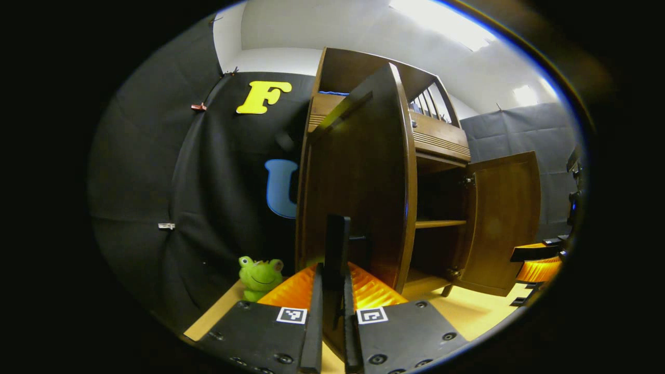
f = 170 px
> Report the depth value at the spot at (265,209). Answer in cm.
I'd estimate 73.1 cm.
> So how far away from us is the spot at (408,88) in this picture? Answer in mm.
Looks like 668 mm.
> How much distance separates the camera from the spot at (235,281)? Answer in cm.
Approximately 63.2 cm.
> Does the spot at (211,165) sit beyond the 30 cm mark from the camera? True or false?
true
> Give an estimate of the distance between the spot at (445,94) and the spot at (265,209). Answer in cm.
Around 104.3 cm.
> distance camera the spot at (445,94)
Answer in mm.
496 mm from the camera.
